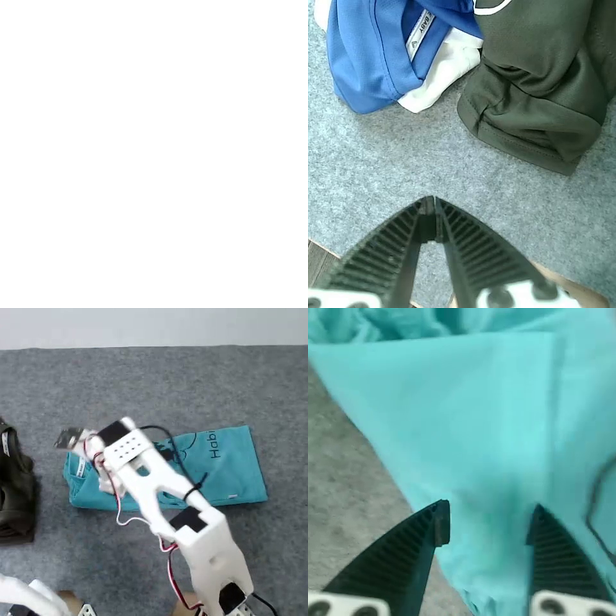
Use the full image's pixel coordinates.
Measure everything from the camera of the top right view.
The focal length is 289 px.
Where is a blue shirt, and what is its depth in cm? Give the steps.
Position in the image: (369, 51)
Opposite edges: (328, 56), (479, 56)
Span in the image = 479 - 328 = 151 px
True span ~ 12.2 cm
Distance = focal length * true span / span in the image = 289 * 12.2 / 151 = 23.3 cm
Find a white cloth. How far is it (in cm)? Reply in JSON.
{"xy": [439, 70], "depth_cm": 23.4}
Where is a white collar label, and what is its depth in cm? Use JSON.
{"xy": [417, 33], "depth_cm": 21.7}
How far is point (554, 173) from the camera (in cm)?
24.1
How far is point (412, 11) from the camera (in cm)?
21.0
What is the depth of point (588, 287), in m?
0.24
